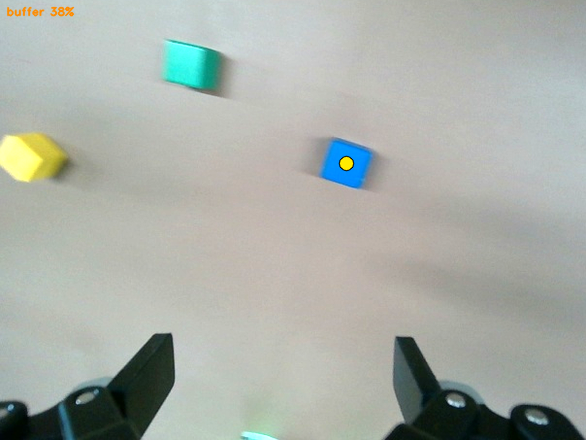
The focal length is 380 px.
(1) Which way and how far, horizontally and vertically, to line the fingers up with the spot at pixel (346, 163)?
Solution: Right 5.6 centimetres, then up 7.9 centimetres.
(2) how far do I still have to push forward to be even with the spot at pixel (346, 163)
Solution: Roughly 31.4 centimetres.
